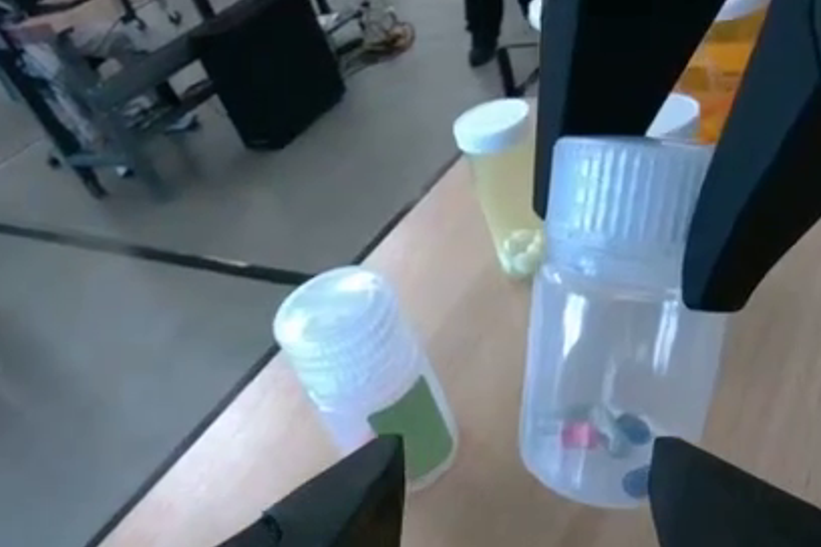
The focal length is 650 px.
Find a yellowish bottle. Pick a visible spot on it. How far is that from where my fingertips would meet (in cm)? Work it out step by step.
Where the fingertips would meet: at (539, 469), depth: about 11.0 cm
Yellowish bottle: at (500, 179), depth: about 22.8 cm
Ahead = object depth - fingertip depth = 22.8 - 11.0 = 11.8 cm
Right of the fingertips: about -0.3 cm
Down from the fingertips: about -8.0 cm
Total distance = sqrt(ahead^2 + right^2 + down^2) = sqrt(11.8^2 + (-0.3)^2 + (-8.0)^2) = 14.3 cm
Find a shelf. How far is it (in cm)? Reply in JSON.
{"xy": [234, 471], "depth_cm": 21.7}
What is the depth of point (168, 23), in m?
3.095
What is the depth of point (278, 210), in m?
2.625
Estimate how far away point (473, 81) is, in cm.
305.6
